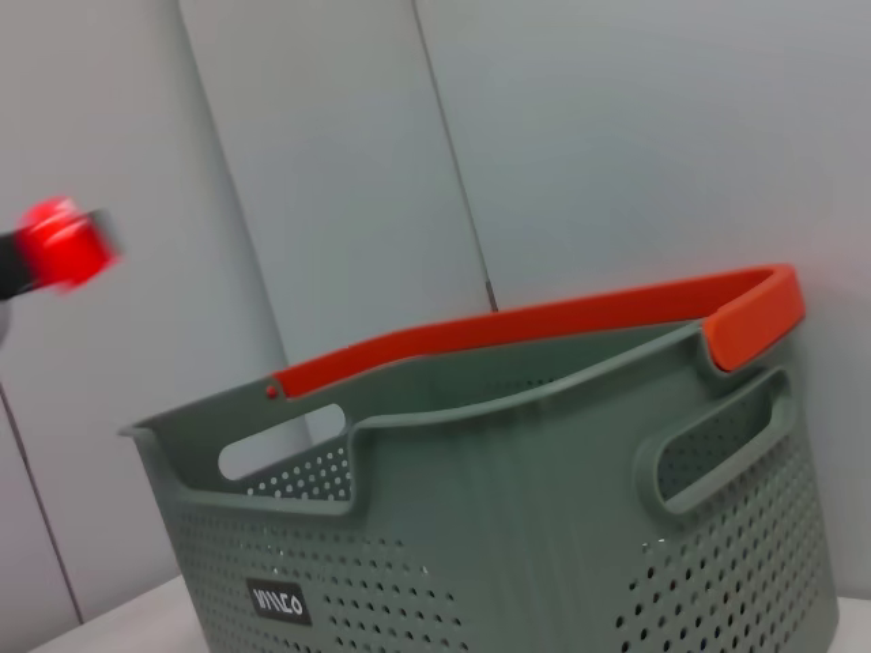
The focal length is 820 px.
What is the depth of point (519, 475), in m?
0.285
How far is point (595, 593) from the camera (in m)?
0.300
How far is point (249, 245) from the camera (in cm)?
93.5
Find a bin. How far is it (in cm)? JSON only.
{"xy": [545, 544], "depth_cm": 29.0}
